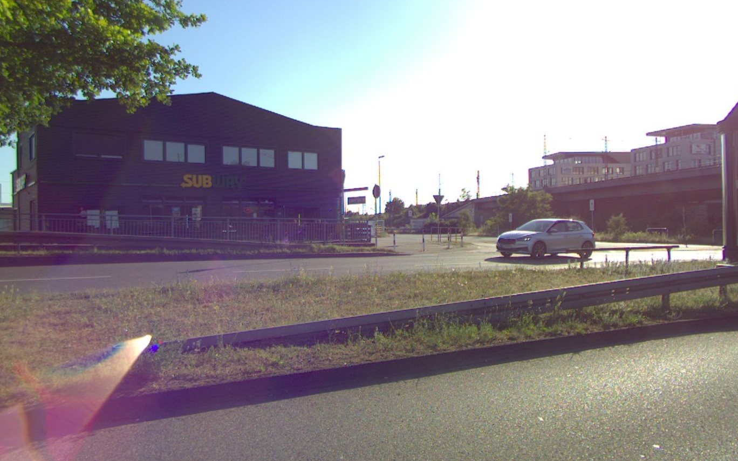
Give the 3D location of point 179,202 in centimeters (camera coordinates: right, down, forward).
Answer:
(-1220, -171, 3299)

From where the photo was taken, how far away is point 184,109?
28.1 meters

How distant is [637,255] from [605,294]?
9.45 metres

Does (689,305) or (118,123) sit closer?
(689,305)

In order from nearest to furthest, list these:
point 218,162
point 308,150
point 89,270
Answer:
point 89,270
point 218,162
point 308,150

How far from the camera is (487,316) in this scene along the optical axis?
689cm

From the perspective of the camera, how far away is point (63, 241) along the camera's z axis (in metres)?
17.1

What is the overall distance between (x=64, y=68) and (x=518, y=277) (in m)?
8.94

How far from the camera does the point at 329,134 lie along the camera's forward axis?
3424 centimetres

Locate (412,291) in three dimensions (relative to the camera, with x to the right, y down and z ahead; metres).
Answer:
(0.75, 1.04, 9.50)

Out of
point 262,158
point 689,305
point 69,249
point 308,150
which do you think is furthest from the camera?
point 308,150

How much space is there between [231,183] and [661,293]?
24.6 m

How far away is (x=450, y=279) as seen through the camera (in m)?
10.8

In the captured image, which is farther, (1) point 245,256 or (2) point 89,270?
(1) point 245,256

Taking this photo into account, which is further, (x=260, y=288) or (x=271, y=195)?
(x=271, y=195)

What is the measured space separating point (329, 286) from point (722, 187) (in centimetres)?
1455

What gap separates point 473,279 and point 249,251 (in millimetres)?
8780

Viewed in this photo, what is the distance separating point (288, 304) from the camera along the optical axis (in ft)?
25.4

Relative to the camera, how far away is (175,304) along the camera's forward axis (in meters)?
7.38

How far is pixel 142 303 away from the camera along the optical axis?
736 centimetres

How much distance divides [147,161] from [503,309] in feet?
78.9

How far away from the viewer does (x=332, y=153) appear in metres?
34.6

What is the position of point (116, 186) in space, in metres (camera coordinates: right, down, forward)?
(-12.81, -2.13, 25.75)
